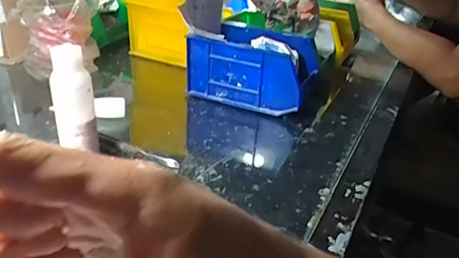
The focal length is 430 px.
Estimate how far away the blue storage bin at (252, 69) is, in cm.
60.2
